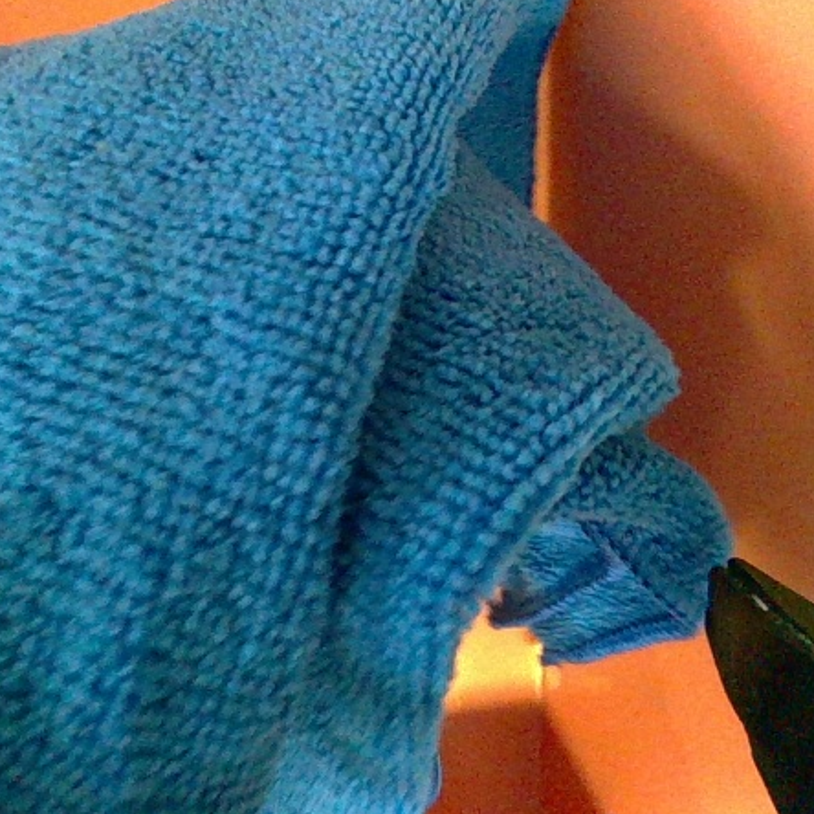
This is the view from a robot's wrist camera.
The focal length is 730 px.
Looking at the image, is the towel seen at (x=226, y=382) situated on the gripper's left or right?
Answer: left
